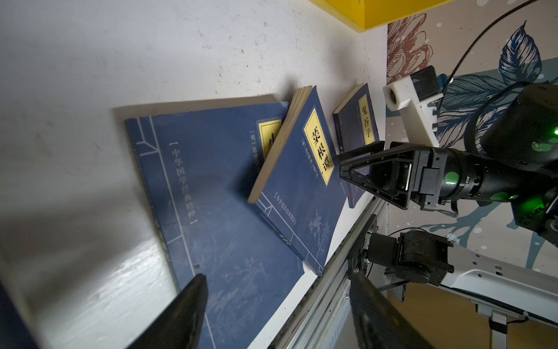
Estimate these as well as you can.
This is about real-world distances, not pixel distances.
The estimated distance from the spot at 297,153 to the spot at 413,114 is one hundred fifty-seven millimetres.
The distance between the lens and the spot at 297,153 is one hundred eighty-four millimetres.
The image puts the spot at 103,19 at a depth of ninety-two millimetres.
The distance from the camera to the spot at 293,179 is one hundred eighty-three millimetres.
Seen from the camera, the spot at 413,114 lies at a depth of two hundred thirty-one millimetres.
